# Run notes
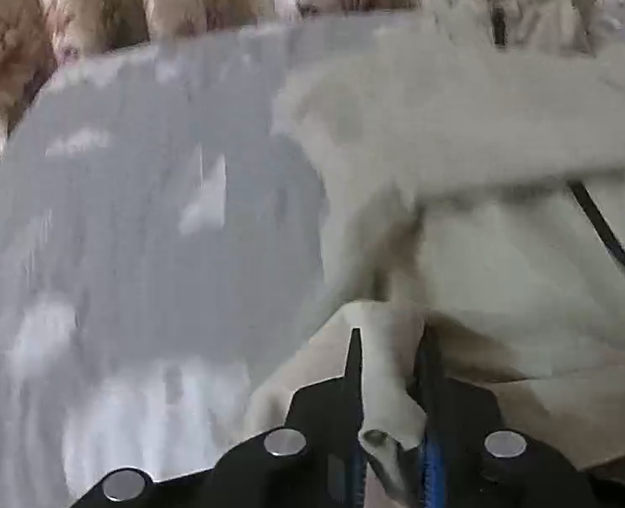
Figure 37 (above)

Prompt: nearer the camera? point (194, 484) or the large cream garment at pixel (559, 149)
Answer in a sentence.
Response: Point (194, 484) is closest.

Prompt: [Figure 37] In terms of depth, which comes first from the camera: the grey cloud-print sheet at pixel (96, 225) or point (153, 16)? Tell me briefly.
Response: Should be the grey cloud-print sheet at pixel (96, 225).

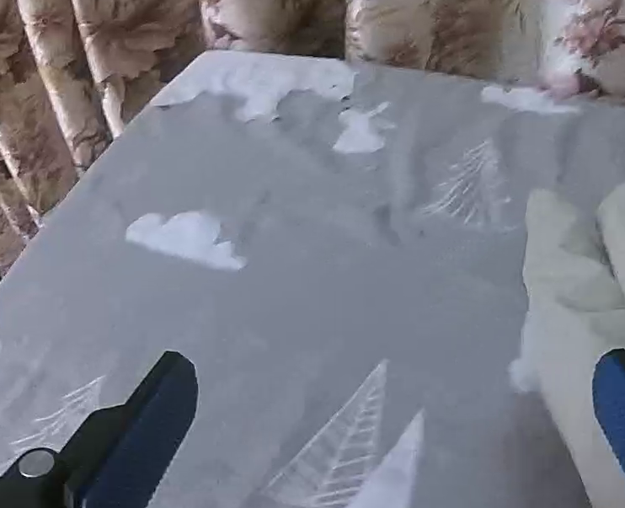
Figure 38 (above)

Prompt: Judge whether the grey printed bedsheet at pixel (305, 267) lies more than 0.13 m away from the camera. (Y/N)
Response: Y

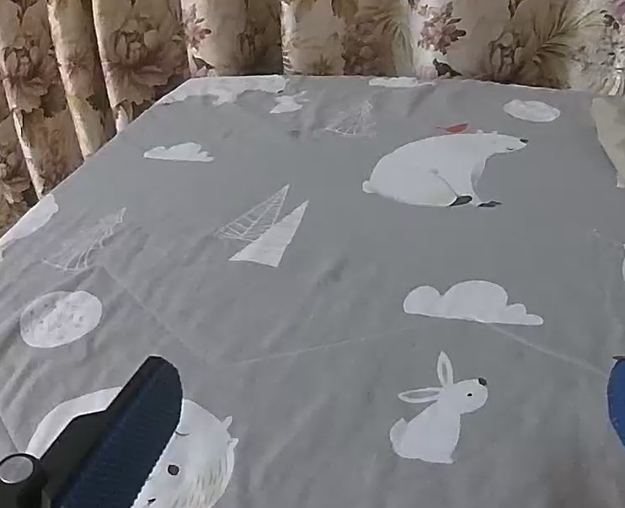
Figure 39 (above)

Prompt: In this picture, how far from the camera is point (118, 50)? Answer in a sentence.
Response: I'd say 0.673 m.

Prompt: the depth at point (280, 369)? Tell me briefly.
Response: Somewhere near 0.273 m.

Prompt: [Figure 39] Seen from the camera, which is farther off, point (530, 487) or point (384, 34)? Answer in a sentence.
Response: The more distant is point (384, 34).

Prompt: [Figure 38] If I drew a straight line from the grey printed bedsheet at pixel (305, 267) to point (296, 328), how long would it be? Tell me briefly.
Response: Roughly 0.038 m.

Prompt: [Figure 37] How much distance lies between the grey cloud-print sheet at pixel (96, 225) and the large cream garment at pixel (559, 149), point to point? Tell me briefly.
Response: About 0.337 m, straight-line.

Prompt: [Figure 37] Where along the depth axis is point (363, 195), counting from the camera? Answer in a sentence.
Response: Its depth is about 0.315 m.

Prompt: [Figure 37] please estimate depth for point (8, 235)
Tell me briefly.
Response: About 0.374 m from the camera.

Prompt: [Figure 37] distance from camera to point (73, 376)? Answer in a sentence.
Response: The depth is 0.278 m.

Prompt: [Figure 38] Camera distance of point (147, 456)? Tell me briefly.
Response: 0.093 m or so.

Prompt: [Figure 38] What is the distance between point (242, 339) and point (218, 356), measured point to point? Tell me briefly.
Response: Somewhere around 0.014 m.

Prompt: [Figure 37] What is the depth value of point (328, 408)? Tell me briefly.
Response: Estimated at 0.095 m.

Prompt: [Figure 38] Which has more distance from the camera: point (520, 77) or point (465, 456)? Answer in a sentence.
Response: Point (520, 77), it's more distant.

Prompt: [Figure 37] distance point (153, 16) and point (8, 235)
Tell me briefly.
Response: Looks like 0.364 m.

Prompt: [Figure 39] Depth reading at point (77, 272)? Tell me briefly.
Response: 0.355 m.

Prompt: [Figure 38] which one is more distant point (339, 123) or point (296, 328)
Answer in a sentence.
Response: Point (339, 123) is farther.

